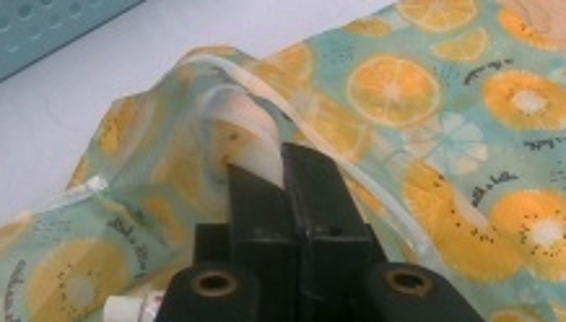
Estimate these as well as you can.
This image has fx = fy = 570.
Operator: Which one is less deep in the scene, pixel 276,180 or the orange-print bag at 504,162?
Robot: Pixel 276,180 is closer.
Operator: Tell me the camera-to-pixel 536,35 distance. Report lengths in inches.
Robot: Roughly 13.5 inches.
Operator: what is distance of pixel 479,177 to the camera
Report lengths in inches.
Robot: The depth is 11.1 inches.
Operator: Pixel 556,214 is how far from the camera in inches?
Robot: Roughly 10.6 inches.
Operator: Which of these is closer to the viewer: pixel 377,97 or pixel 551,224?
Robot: Pixel 551,224 is nearer.
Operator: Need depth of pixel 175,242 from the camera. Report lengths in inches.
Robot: Looks like 9.2 inches.
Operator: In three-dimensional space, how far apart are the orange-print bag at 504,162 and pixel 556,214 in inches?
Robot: It comes to 1.3 inches.
